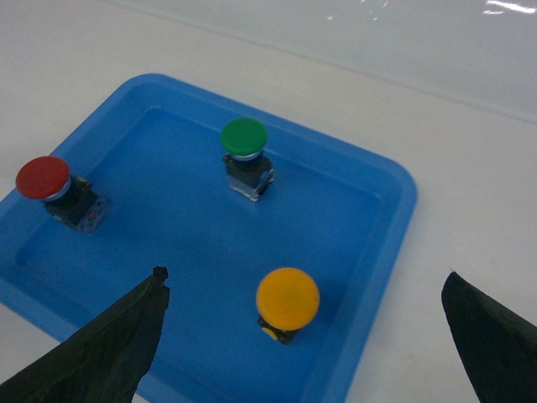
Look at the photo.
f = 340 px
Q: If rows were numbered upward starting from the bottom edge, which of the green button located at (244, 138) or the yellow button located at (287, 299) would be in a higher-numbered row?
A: the green button
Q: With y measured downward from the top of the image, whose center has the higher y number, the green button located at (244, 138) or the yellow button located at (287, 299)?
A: the yellow button
